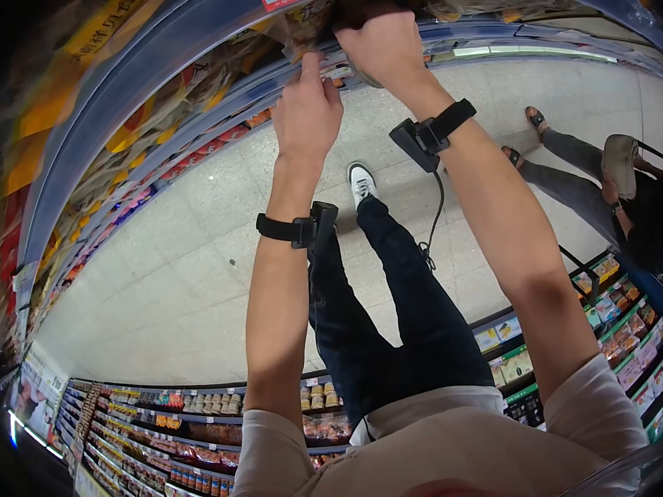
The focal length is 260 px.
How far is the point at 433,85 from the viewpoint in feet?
0.668

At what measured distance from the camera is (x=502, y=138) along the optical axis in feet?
3.061

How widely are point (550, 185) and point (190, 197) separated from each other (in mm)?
1657

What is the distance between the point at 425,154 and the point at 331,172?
819 mm

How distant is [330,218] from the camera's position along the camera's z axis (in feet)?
1.092

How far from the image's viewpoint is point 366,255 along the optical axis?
1.315m

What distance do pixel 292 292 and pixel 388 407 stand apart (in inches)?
12.89

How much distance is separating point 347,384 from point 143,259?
1430mm

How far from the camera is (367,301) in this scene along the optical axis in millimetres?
1484

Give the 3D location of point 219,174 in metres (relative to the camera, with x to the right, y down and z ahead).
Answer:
(-0.517, -0.337, 1.053)

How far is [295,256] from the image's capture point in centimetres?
29.2

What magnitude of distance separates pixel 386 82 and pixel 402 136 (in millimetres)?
77

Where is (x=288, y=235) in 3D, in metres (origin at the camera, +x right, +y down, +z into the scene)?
(-0.050, -0.015, 0.289)

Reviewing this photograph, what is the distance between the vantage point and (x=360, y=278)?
1.383 meters

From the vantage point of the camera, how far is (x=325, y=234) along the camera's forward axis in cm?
33.9

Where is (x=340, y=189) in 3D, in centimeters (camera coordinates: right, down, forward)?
(4.1, -26.9, 114.4)

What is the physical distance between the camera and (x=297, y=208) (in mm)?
283

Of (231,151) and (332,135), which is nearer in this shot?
(332,135)

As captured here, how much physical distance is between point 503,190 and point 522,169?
3.523ft
